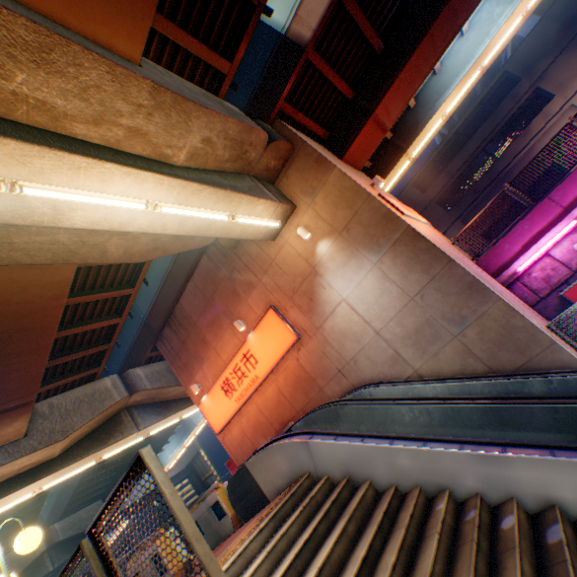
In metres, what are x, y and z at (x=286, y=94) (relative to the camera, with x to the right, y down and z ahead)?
(-0.07, -6.73, 11.14)

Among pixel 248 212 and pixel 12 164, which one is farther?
pixel 248 212

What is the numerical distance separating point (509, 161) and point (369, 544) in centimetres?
3300

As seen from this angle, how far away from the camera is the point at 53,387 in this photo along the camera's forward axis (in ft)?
44.7

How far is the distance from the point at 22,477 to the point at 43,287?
9.59 metres

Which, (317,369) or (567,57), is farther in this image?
(567,57)

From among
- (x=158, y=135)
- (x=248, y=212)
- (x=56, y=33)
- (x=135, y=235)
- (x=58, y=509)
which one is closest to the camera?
(x=56, y=33)

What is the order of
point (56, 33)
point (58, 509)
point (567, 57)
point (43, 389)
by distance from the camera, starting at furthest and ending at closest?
1. point (58, 509)
2. point (567, 57)
3. point (43, 389)
4. point (56, 33)

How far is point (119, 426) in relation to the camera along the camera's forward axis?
1586cm

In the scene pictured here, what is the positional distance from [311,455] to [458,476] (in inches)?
104

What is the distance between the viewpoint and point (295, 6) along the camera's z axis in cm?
1051

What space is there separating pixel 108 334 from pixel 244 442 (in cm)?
787

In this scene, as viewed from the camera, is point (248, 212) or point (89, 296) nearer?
point (248, 212)

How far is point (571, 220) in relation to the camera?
33.4ft

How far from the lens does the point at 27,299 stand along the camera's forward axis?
8.23 m

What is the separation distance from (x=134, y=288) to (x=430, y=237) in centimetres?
1128

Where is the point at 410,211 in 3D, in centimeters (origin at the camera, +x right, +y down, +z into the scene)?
(491, -307, 1280)

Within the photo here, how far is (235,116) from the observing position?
8.47m

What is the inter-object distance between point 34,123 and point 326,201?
24.6 feet

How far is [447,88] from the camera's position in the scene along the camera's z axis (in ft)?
52.6

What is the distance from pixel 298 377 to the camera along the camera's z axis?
11.6 metres

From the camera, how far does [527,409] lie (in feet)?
19.2

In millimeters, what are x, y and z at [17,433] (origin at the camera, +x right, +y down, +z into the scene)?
(-10451, 5597, 11952)
